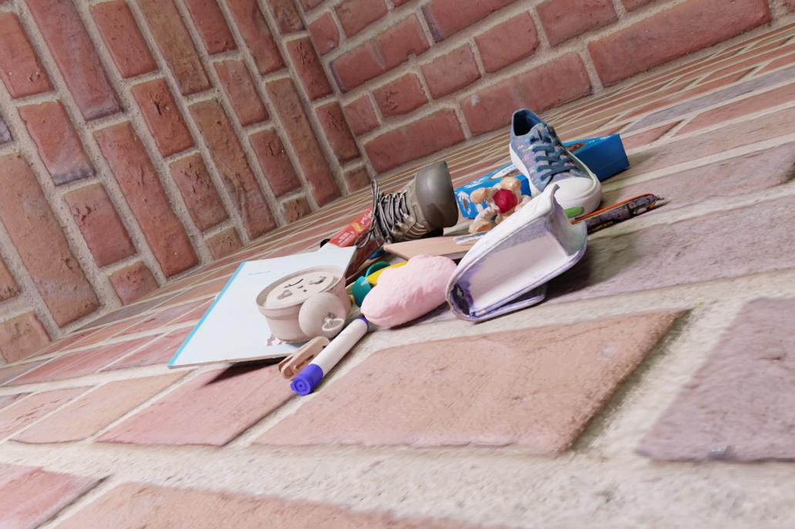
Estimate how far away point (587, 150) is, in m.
1.096
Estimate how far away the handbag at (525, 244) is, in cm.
67.6
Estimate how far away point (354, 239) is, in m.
1.115
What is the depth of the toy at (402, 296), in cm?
74.7
